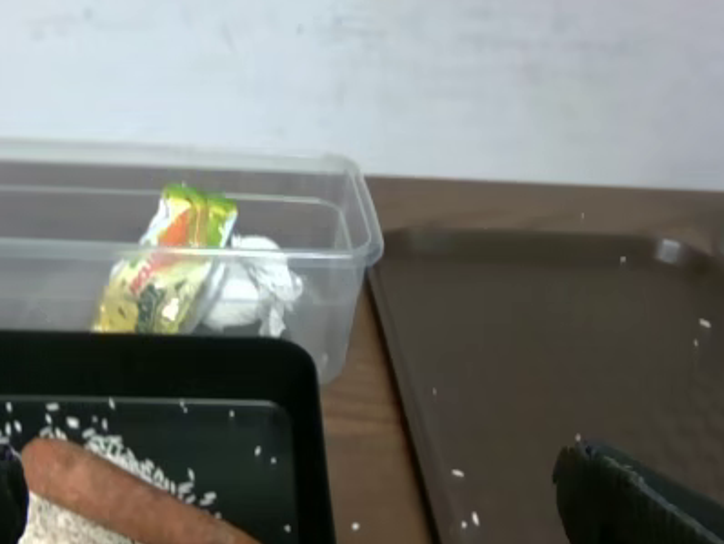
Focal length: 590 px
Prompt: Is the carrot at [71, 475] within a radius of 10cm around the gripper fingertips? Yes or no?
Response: no

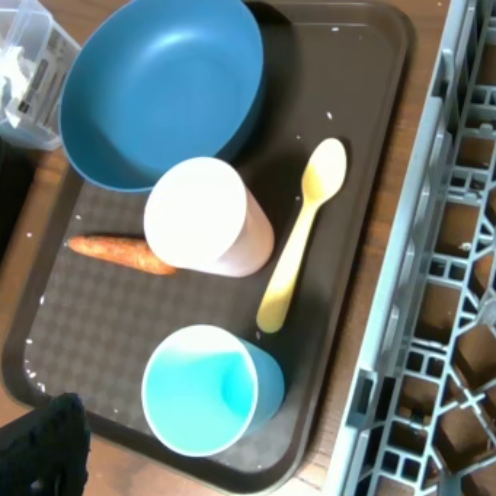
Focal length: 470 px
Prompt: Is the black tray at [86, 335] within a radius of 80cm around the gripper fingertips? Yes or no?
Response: yes

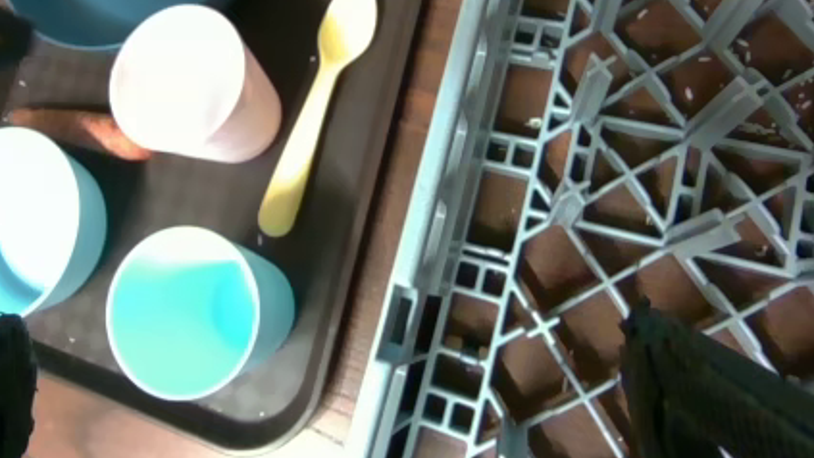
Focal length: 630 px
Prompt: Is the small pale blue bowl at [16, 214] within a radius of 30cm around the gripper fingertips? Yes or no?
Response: no

